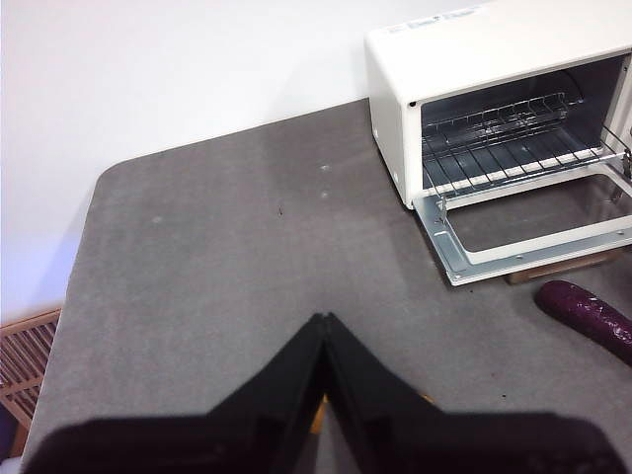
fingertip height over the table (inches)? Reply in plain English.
The tips are 14.4 inches up.
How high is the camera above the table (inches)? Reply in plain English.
It's 18.7 inches up.
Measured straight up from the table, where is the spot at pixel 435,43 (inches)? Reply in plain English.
It's 7.9 inches up.
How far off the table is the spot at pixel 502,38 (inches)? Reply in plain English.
It's 8.0 inches up.
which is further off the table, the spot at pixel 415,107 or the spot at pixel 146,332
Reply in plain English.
The spot at pixel 415,107 is higher.
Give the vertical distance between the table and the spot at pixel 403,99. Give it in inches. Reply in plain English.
It's 7.7 inches up.
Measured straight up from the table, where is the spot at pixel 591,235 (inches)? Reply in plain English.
Its height is 1.9 inches.
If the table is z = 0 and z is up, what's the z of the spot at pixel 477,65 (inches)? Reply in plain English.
Its height is 7.9 inches.
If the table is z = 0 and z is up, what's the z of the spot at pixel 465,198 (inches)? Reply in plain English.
It's 1.4 inches up.
